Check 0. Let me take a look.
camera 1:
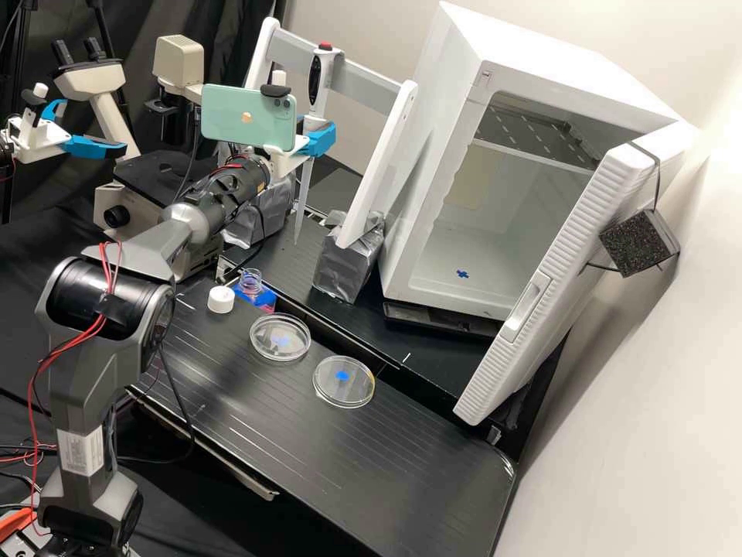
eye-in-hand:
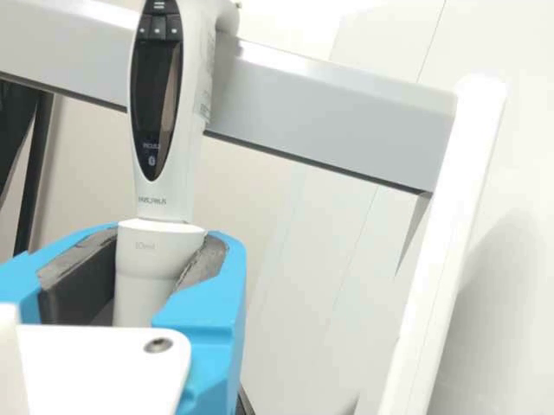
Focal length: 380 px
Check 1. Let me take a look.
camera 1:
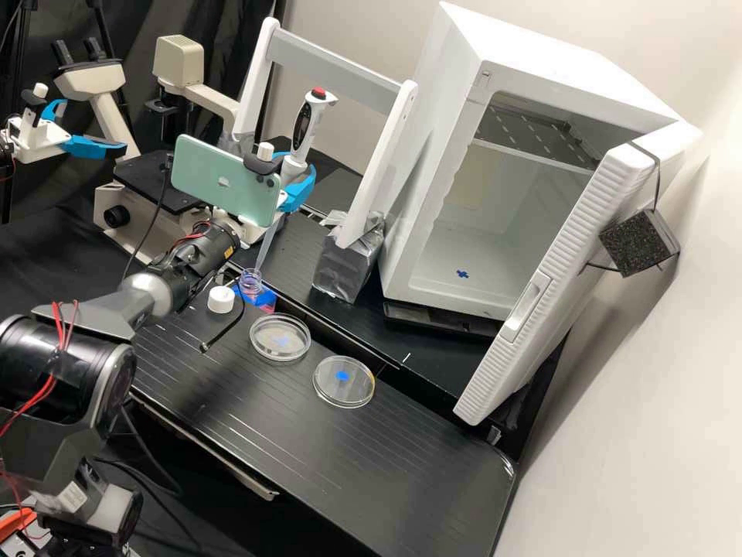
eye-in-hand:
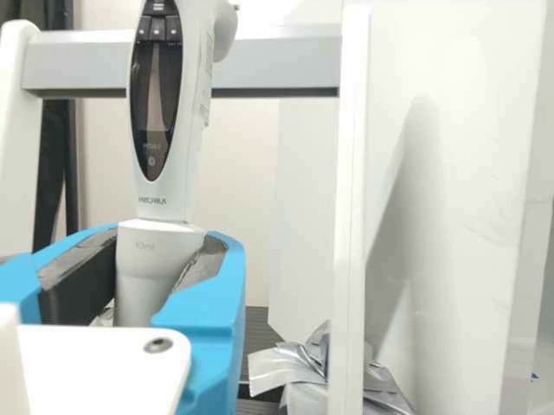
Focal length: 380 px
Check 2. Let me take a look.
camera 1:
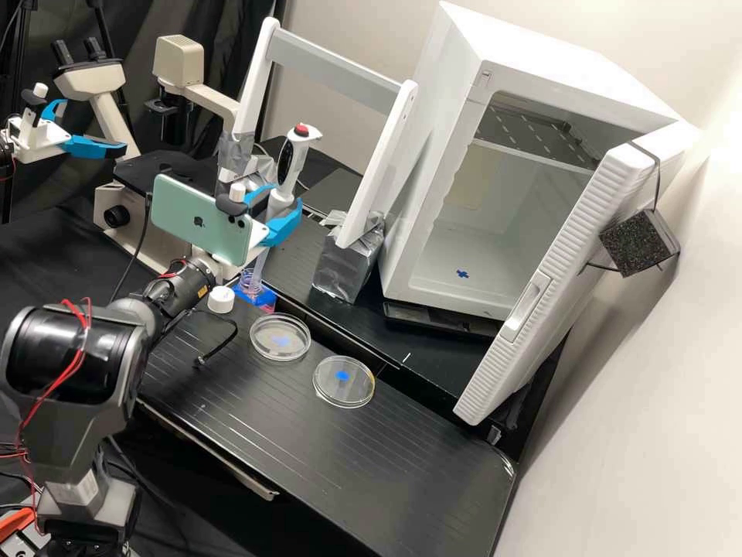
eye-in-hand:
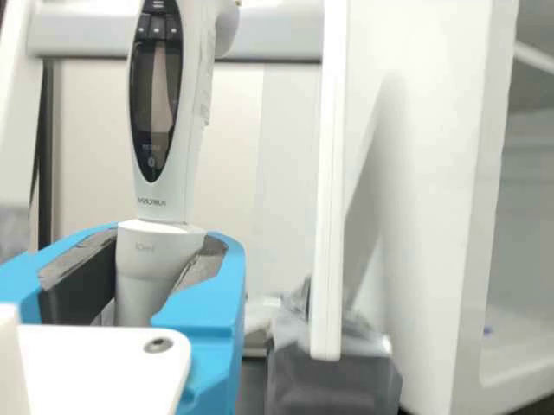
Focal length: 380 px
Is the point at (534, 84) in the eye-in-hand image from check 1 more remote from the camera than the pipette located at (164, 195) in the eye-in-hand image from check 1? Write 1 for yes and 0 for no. 1
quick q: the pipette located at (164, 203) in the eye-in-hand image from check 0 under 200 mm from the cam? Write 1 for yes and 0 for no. 1
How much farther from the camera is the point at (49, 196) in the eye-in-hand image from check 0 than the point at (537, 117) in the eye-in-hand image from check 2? 495 mm
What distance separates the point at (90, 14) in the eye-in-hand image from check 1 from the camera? 1092 mm
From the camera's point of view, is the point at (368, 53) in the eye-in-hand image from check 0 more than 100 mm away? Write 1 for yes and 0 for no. 1
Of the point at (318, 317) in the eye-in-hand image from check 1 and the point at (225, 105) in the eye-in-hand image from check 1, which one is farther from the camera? the point at (225, 105) in the eye-in-hand image from check 1
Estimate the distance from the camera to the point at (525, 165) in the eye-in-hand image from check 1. 230 mm
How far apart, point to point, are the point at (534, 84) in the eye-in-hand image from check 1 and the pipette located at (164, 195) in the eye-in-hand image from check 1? 223 mm
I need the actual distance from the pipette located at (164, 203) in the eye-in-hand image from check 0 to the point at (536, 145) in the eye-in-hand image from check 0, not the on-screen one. 208 mm
